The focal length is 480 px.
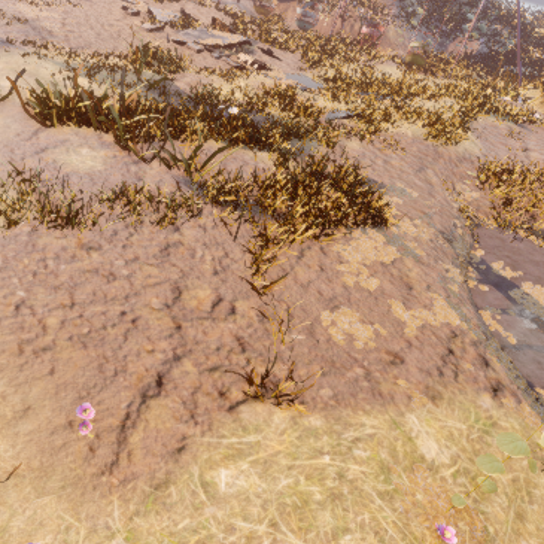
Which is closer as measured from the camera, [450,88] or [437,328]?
[437,328]

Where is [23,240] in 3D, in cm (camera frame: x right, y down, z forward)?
(-347, -41, 648)

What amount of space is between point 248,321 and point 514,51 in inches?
1406

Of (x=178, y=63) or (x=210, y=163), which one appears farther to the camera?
(x=178, y=63)

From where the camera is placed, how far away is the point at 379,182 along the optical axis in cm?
1037

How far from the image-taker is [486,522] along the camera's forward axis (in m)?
4.82

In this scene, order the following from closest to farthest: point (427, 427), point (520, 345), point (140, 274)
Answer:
point (427, 427) < point (140, 274) < point (520, 345)

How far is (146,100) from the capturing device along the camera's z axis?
447 inches

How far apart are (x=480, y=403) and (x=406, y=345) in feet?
3.88

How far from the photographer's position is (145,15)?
20.8 metres

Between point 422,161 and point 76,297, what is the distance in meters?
10.3

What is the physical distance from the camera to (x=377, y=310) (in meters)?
7.24

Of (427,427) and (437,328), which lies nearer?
(427,427)

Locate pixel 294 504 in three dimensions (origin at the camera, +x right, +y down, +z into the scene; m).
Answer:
(0.21, 2.16, 4.17)

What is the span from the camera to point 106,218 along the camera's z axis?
738 centimetres

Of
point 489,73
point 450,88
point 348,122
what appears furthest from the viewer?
point 489,73

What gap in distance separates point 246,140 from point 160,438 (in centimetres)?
795

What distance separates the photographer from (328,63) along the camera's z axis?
21.6 m

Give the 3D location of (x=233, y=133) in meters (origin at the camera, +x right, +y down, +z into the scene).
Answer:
(-0.95, -3.07, 11.57)

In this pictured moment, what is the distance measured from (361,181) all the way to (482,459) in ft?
26.2

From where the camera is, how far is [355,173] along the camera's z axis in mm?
11162

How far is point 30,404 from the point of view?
4.32m

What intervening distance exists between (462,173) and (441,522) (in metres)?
11.3
